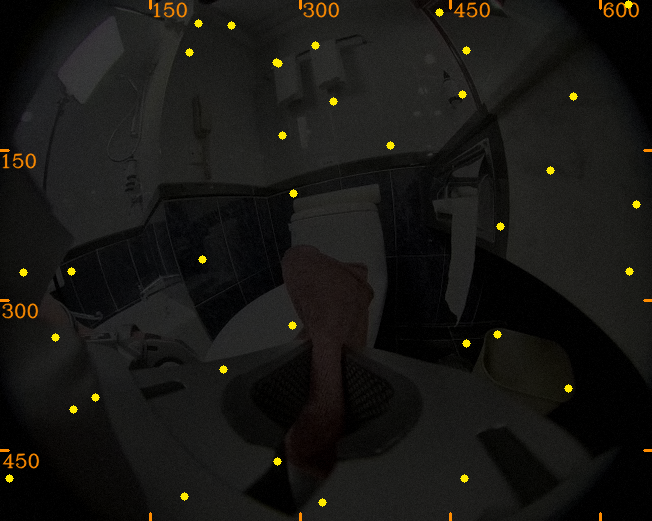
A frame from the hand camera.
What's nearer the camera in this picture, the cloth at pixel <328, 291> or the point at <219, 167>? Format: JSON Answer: {"value": "cloth at pixel <328, 291>"}
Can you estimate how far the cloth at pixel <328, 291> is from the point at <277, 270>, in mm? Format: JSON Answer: {"value_mm": 895}
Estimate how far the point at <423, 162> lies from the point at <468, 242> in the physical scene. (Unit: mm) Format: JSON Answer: {"value_mm": 525}
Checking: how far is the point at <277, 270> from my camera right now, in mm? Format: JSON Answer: {"value_mm": 944}
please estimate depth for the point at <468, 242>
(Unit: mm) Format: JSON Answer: {"value_mm": 215}
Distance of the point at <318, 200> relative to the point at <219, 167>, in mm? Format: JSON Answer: {"value_mm": 486}
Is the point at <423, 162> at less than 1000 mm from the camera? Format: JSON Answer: {"value": true}
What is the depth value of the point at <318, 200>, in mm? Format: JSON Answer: {"value_mm": 684}
